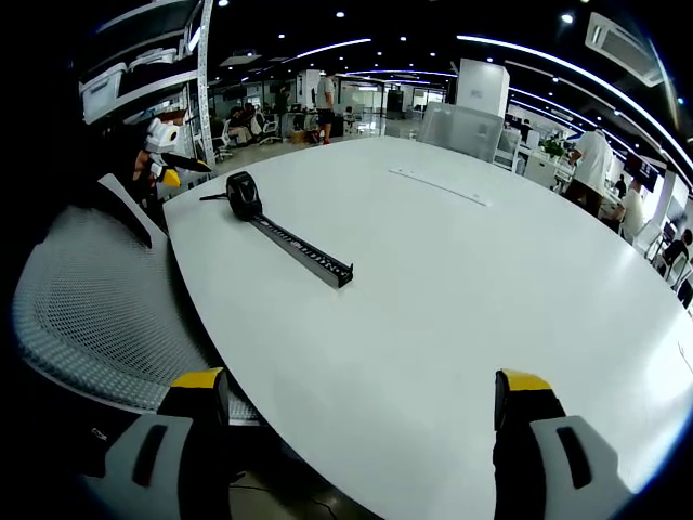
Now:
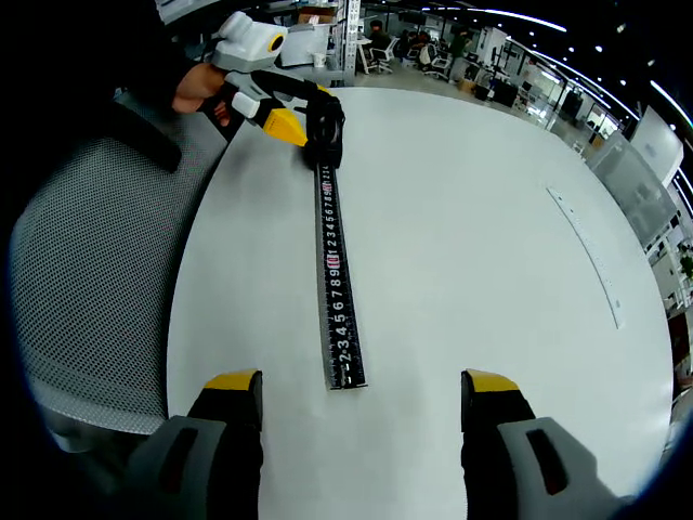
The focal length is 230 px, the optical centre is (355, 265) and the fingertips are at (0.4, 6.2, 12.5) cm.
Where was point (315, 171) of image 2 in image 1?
[252, 221]
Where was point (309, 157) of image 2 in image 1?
[241, 215]
